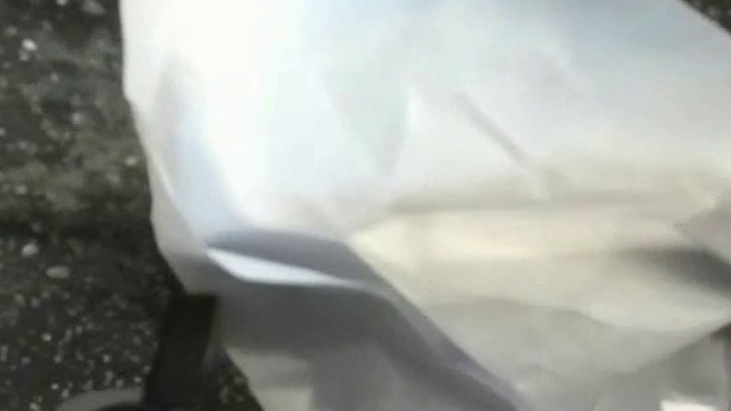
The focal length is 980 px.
Operator: The crumpled white paper at pixel (428,80): more than 80 mm from the lens or not?
Robot: yes
Operator: Measure the spot at (38,112) to the crumpled white paper at pixel (428,80), straight line.
Robot: 64 mm
Operator: How long would a straight line from the spot at (251,286) to the spot at (453,243) be?
Robot: 33 mm
Operator: How far away from the viewer does the spot at (378,271) sit?
Robot: 153 mm
